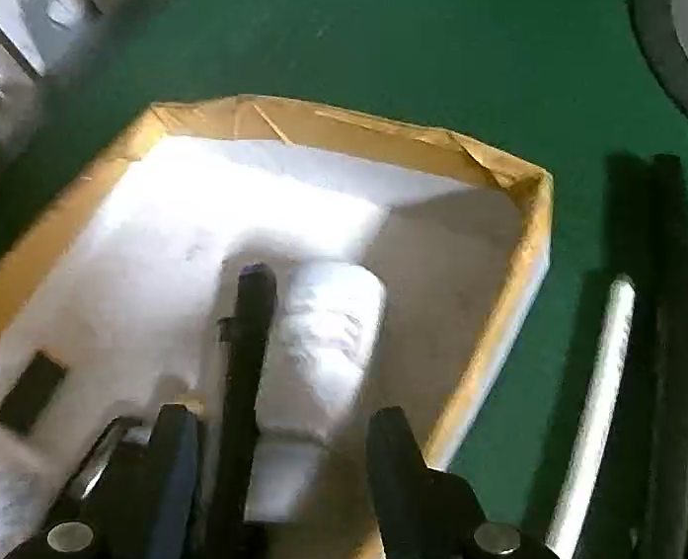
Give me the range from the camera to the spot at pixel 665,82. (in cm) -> Somewhere near 22.4 centimeters.
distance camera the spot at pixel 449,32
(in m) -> 0.275 meters.
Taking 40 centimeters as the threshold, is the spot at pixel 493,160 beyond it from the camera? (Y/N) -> N
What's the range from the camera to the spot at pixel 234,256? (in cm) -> The spot at pixel 234,256 sits about 23.6 centimeters away.
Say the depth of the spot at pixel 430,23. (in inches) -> I'd estimate 11.1 inches.
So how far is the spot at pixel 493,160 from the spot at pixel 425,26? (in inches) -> Somewhere around 5.5 inches.
